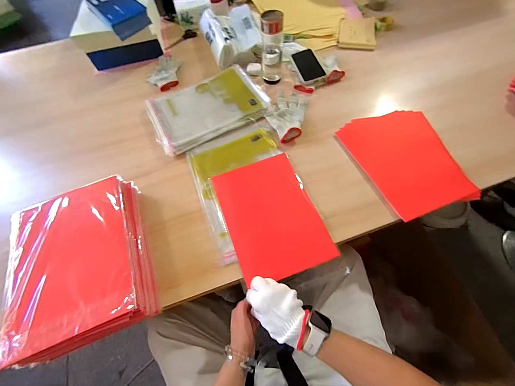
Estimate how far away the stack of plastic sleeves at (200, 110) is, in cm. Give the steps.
Opposite edges: (155, 134), (264, 91)
Real size across the line of sight ≈ 37.2 cm
Size in the image = √((264 - 155)² + (134 - 91)²) = 117 px
Focal length ≈ 220 px
Distance from the camera = focal length × real size / size in the image = 220 × 37.2 / 117 = 69.9 cm
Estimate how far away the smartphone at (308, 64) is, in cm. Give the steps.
Opposite edges: (302, 50), (316, 81)
Real size across the line of sight ≈ 11.8 cm
Size in the image = √((316 - 302)² + (81 - 50)²) = 34 px
Distance from the camera = focal length × real size / size in the image = 220 × 11.8 / 34 = 76.4 cm
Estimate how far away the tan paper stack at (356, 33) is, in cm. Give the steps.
Opposite edges: (338, 35), (375, 35)
Real size across the line of sight ≈ 14.5 cm
Size in the image = 375 - 338 = 37 px
Distance from the camera = focal length × real size / size in the image = 220 × 14.5 / 37 = 86.2 cm
